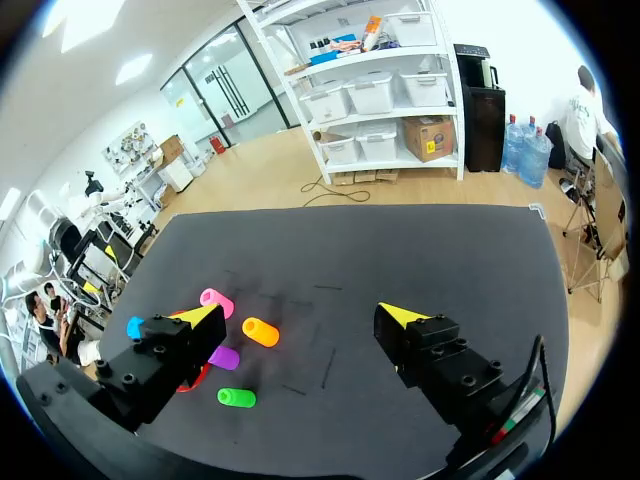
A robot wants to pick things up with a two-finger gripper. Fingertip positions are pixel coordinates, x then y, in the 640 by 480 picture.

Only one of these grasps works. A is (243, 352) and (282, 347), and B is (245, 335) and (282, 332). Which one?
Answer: B

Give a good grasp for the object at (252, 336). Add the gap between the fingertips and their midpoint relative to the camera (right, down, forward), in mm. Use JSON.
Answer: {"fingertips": [[256, 348], [271, 318]], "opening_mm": 50, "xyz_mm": [-61, 142, 271]}

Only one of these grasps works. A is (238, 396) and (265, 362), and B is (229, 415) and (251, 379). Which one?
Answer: B

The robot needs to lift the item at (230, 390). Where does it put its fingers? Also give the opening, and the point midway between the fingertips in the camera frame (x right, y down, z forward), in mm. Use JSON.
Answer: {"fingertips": [[239, 382], [240, 414]], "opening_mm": 49, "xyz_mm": [-91, 223, 210]}

